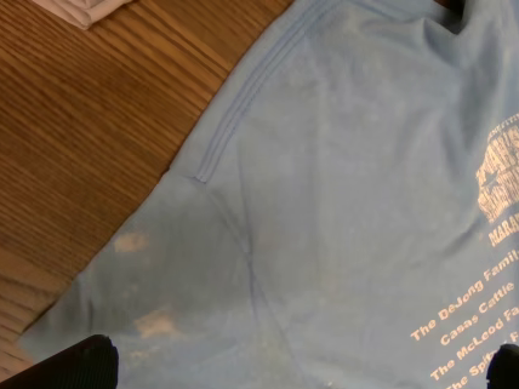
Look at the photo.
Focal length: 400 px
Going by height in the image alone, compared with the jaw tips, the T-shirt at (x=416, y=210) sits higher.
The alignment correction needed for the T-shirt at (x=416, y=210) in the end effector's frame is 7.7 cm to the right and 4.2 cm down.
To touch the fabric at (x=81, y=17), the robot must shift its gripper 11.8 cm to the left, 7.7 cm up and 16.2 cm forward.
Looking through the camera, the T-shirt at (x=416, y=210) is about 27.2 cm away.
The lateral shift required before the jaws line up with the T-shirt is 7.7 cm to the right.
